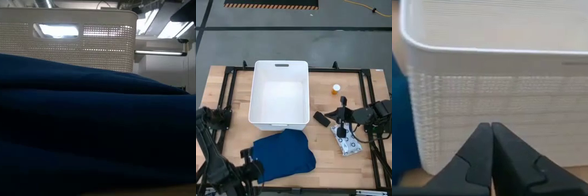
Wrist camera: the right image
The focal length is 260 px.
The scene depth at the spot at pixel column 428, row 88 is 192 mm.
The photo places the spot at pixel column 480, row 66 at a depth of 180 mm.
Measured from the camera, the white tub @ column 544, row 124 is 265 mm away.
